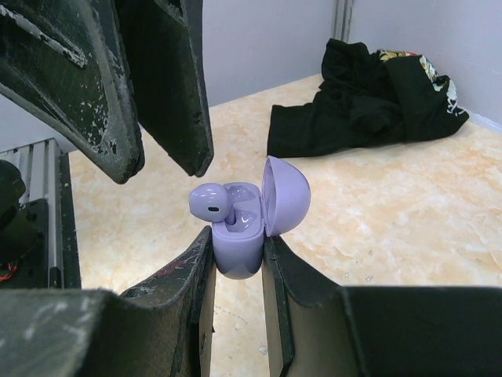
<question>If the camera's axes are x right, y down, z forward, what are the coordinates of the lavender earbud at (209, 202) relative to the camera, in m?</question>
<answer>(-0.015, 0.004, 0.114)</answer>
